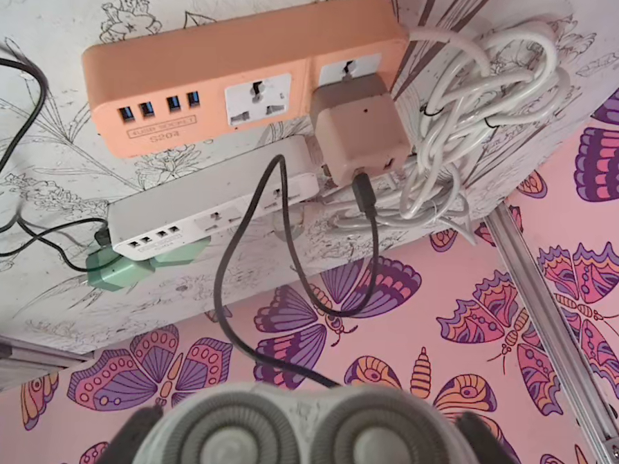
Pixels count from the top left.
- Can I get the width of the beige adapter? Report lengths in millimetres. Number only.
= 45
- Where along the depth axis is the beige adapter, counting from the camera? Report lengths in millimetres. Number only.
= 237
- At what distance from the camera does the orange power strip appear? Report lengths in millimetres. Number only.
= 226
